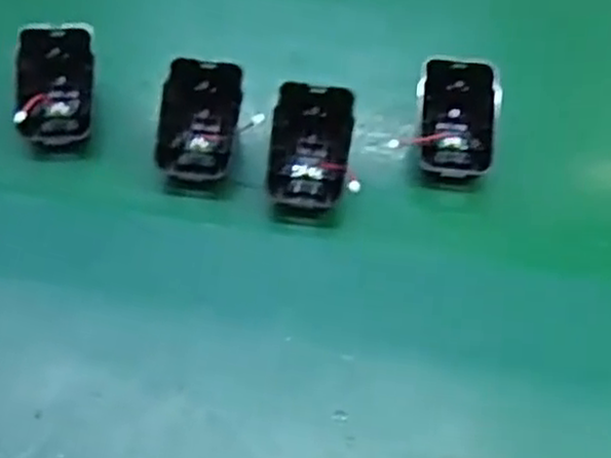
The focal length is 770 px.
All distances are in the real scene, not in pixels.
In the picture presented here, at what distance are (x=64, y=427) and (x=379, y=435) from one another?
139mm

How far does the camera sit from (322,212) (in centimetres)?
42.2

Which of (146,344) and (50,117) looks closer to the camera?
(146,344)

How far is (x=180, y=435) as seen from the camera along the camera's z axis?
33.9 centimetres

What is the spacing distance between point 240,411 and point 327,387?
0.135ft

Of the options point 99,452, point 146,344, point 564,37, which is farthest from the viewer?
point 564,37

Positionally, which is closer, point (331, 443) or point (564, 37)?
point (331, 443)

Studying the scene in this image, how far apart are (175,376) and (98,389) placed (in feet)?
0.114

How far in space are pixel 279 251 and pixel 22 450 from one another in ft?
0.519

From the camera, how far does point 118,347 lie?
36.5 centimetres

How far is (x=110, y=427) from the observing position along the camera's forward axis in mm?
340

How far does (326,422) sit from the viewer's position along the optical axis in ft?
1.136

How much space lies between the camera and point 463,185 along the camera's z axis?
1.423ft

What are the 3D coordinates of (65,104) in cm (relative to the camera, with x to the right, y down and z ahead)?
(-13.8, -7.2, 44.5)

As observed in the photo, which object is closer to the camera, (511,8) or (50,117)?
(50,117)

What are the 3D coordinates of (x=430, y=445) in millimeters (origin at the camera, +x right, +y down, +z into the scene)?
(56, 97, 344)

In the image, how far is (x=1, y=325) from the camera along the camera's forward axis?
365 mm

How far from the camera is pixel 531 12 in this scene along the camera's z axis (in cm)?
100.0

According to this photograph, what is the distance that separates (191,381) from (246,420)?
0.033 metres

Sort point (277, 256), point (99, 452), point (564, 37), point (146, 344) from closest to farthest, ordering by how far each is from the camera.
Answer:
point (99, 452) < point (146, 344) < point (277, 256) < point (564, 37)

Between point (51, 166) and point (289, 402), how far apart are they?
200 mm

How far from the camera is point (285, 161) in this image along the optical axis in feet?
1.389

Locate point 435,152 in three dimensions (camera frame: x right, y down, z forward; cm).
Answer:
(7.5, -4.4, 44.5)
